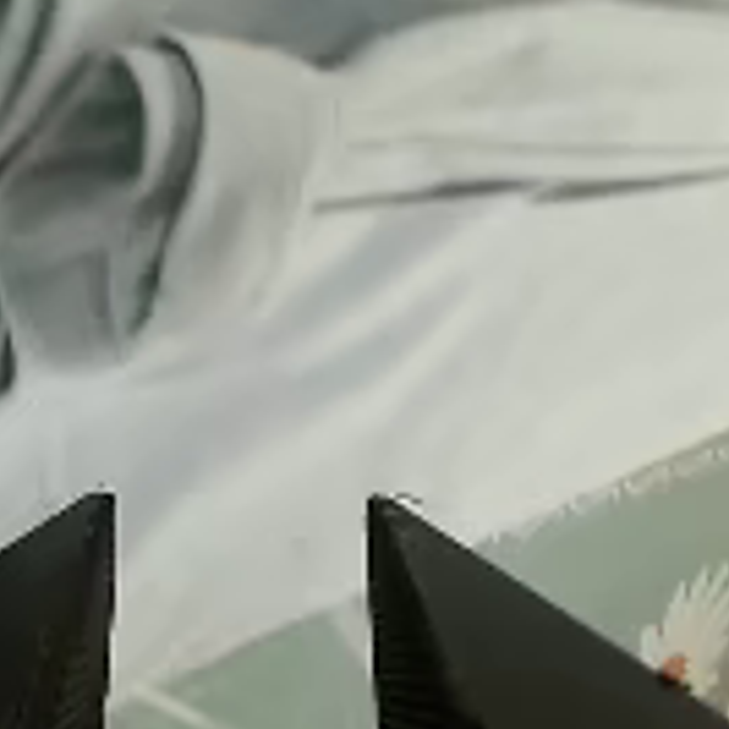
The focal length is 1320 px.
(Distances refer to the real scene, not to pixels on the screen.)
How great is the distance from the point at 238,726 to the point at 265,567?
0.147ft

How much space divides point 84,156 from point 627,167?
7.24 inches

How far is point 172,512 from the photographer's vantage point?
268 mm

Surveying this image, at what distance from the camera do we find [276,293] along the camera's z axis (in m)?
0.27

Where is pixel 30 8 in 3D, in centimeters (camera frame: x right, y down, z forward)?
(-4.9, -5.3, 19.0)

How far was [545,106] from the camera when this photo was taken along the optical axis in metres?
0.32

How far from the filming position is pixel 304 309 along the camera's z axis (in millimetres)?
276

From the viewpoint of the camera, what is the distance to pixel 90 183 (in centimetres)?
21.9

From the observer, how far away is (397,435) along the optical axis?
0.32 meters

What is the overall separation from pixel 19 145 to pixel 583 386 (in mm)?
220

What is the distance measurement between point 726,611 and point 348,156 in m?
0.36

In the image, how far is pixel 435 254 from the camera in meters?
0.30

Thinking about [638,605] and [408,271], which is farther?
[638,605]

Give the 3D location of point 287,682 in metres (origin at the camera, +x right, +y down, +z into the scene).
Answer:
(-0.019, 0.078, 0.326)

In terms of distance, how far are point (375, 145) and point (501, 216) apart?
0.06 meters

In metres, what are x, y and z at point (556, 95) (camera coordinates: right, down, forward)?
(0.046, -0.064, 0.318)

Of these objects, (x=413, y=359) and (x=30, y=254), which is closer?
(x=30, y=254)

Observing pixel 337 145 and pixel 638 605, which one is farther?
pixel 638 605

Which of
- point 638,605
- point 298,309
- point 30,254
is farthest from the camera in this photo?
point 638,605

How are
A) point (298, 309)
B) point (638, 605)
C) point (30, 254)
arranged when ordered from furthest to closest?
point (638, 605) > point (298, 309) > point (30, 254)

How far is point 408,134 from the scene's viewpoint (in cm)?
28.0

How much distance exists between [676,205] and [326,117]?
162 mm

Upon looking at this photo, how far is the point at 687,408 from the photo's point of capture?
17.69 inches
